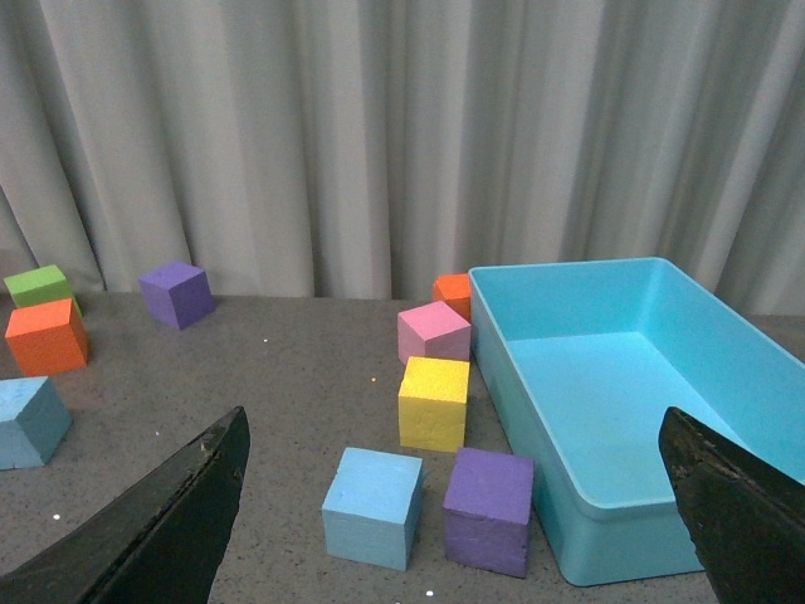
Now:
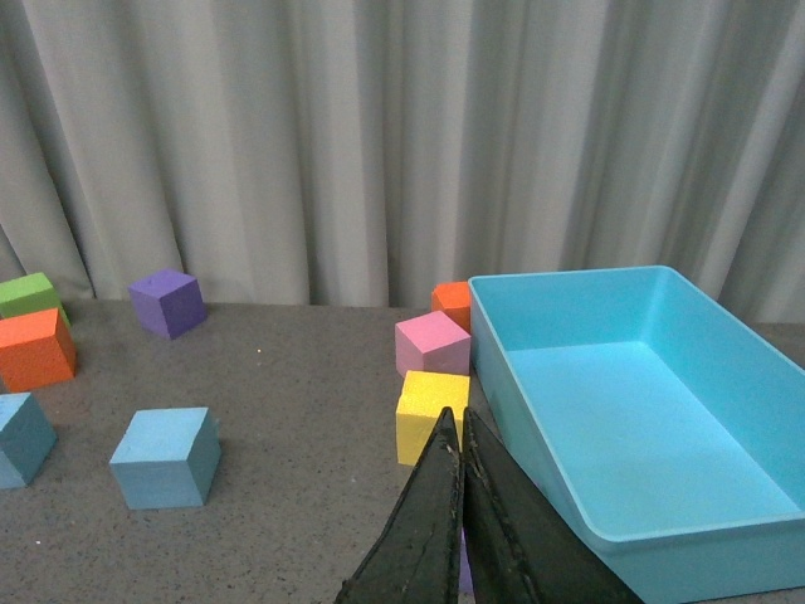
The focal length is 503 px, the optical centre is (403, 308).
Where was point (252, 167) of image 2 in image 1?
[259, 162]
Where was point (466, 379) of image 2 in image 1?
[466, 364]
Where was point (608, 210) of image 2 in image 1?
[606, 204]
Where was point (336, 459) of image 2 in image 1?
[340, 442]
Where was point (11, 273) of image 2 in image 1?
[25, 266]
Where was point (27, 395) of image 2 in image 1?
[44, 379]
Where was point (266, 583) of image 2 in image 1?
[273, 555]
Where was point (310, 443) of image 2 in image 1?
[315, 427]
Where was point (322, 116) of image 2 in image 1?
[327, 112]
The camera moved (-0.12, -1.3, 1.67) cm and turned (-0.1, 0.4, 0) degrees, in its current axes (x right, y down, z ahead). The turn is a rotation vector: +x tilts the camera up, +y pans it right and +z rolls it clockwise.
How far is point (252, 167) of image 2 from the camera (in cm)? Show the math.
Match in image 1: (259, 162)
Lens distortion: small
With the camera's turn undone = (259, 162) rotated by (0.1, -0.4, 0) degrees = (255, 161)
Disparity in y = 161 - 167 = -6 px, too small to triangulate
Depth by eye ~ 60.4 cm
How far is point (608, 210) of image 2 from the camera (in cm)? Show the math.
Match in image 1: (606, 204)
Lens distortion: small
With the camera's turn undone = (606, 204) rotated by (0.1, -0.4, 0) degrees = (602, 203)
Disparity in y = 203 - 210 = -7 px, too small to triangulate
Depth by eye ~ 67.7 cm
